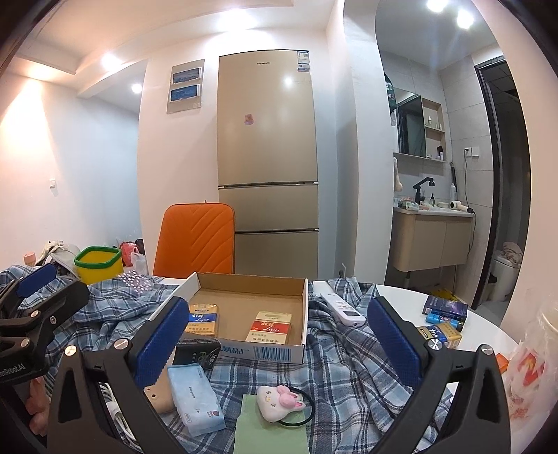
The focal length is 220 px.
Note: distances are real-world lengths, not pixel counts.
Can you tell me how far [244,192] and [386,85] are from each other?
1.159m

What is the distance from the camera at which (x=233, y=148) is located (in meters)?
1.027

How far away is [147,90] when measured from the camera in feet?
4.443

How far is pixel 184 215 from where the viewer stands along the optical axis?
0.726 m

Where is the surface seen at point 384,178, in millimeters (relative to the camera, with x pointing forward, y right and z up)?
(1129, 623, 335)

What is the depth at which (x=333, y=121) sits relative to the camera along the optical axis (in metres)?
1.468

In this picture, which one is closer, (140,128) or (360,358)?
(360,358)

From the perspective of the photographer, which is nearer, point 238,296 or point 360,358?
point 360,358

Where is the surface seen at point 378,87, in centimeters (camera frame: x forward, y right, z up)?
(99.0, 62.0, 92.0)

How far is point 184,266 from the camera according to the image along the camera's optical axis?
0.722 meters

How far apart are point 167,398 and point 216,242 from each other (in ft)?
1.767

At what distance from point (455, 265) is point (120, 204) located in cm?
438.0

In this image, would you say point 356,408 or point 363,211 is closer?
point 356,408

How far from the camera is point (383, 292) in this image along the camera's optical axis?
425 millimetres

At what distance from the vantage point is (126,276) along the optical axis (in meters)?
0.426

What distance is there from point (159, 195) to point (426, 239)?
6.776ft

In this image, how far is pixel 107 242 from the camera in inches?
96.65
